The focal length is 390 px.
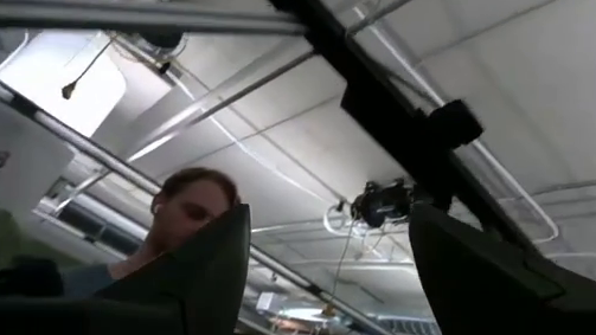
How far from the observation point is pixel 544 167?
2.358 metres

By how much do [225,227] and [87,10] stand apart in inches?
9.48

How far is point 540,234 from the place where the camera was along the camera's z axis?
2921 millimetres

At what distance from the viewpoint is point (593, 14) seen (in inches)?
60.46

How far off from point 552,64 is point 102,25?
205.2 cm

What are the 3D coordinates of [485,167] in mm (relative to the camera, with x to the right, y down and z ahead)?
(1225, -2, 2518)

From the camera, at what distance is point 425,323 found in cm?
455.2

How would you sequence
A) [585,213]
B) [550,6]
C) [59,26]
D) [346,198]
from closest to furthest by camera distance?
1. [59,26]
2. [550,6]
3. [585,213]
4. [346,198]

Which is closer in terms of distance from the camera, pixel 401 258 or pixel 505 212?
pixel 505 212

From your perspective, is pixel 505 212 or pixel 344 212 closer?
pixel 505 212

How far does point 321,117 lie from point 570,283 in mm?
2785

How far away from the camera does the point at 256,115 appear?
3098 millimetres

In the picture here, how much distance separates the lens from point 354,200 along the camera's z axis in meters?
3.424

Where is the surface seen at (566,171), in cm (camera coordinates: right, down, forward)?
(162.4, 2.0, 231.8)

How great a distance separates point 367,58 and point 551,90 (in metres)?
1.895

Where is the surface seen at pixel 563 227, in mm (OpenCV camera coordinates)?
(1925, 437, 2800)

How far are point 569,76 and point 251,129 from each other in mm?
2243

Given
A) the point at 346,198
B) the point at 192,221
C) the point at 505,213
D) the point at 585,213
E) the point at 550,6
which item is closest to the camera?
the point at 505,213

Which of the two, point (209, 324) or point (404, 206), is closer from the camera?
point (209, 324)

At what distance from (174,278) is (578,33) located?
2061 mm

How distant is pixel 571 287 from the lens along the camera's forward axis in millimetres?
62

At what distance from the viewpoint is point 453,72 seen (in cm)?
201.9

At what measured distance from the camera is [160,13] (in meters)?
0.298
